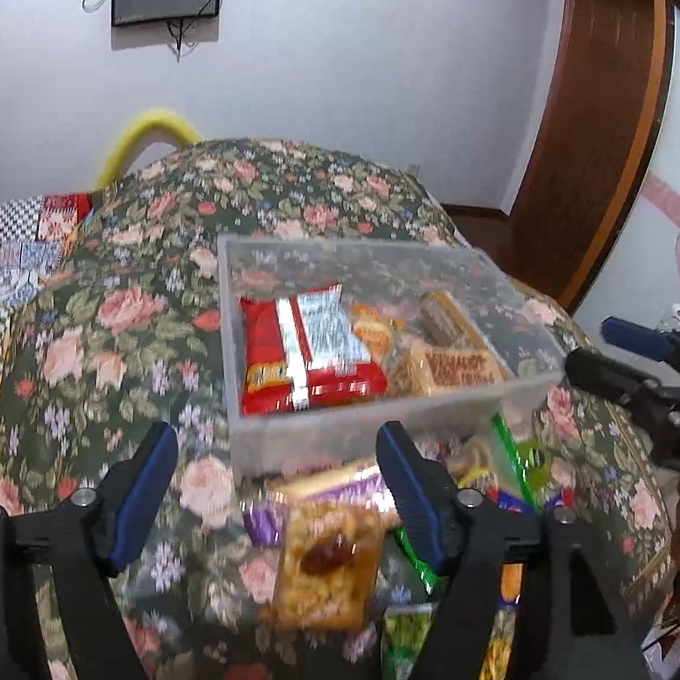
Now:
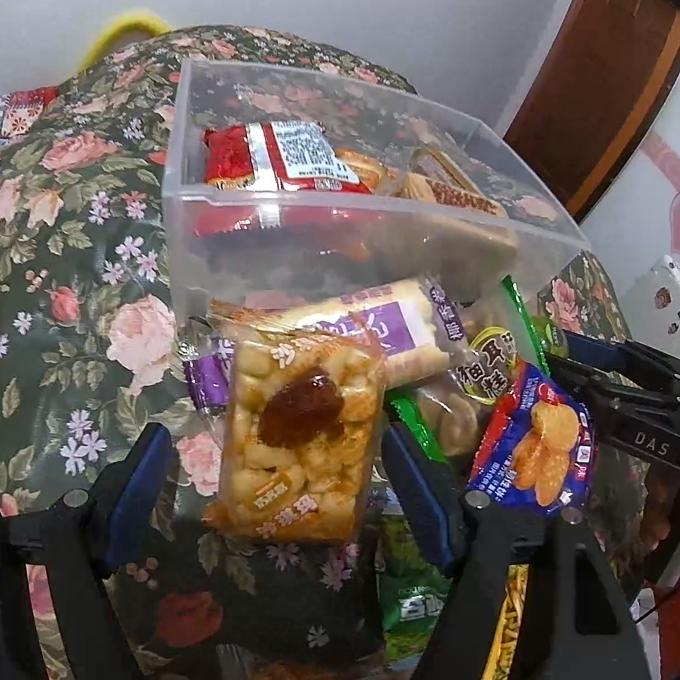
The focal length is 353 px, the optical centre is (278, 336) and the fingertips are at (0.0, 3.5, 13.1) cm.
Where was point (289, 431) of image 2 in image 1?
[320, 568]
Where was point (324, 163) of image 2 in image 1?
[342, 348]
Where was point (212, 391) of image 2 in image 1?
[265, 534]
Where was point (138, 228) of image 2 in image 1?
[195, 399]
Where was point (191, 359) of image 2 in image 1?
[248, 511]
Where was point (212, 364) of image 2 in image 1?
[264, 516]
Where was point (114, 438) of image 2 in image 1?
[192, 564]
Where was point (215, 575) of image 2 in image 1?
[267, 653]
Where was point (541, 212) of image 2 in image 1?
[530, 345]
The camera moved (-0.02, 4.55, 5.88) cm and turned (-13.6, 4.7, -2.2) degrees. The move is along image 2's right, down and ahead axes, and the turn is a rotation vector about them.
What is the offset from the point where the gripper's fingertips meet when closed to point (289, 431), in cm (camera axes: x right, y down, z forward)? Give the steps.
Match in image 1: (320, 568)
Lens distortion: too large to triangulate
Depth by eye ~ 10.2 cm
Right of the camera = (x - centre x) * depth / focal length = (289 - 278) * 10.2 / 353 = 0.3 cm
Down from the camera = (y - centre y) * depth / focal length = (431 - 336) * 10.2 / 353 = 2.7 cm
From the fingertips = (right, down, depth) - fingertips = (0.3, 2.7, 10.2) - (0.0, 3.5, 13.1) = (0.3, -0.8, -2.9) cm
Between the fingers? maybe
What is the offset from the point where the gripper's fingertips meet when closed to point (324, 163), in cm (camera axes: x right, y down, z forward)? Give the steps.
Match in image 1: (342, 348)
Lens distortion: too large to triangulate
Depth by eye ~ 17.2 cm
Right of the camera ~ 2.5 cm
Down from the camera ~ -9.3 cm
From the fingertips = (right, down, depth) - fingertips = (2.5, -9.3, 17.2) - (0.0, 3.5, 13.1) = (2.5, -12.8, 4.1) cm
Between the fingers? no
